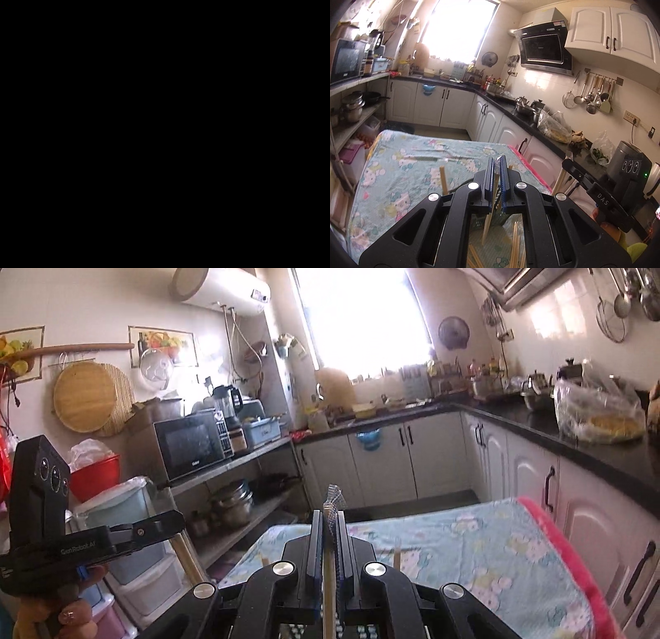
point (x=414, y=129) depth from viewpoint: 153 centimetres
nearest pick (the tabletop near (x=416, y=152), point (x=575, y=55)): the tabletop near (x=416, y=152)
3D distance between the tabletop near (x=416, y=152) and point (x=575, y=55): 141 centimetres
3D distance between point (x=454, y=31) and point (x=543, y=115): 214 centimetres
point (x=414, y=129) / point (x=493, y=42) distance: 201 centimetres
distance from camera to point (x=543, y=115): 75 centimetres
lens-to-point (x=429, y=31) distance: 145 centimetres
